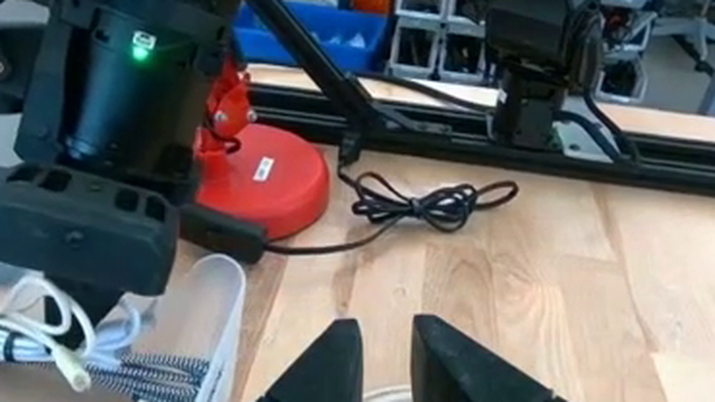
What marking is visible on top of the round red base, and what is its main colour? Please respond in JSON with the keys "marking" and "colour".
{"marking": "label", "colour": "white"}
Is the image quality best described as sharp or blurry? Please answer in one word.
Blurry
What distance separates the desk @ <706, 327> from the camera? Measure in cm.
41.2 centimeters
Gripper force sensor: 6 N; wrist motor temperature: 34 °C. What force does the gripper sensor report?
It reports 6 N.
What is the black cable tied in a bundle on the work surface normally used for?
It is normally used to carry electrical power or signals between devices.
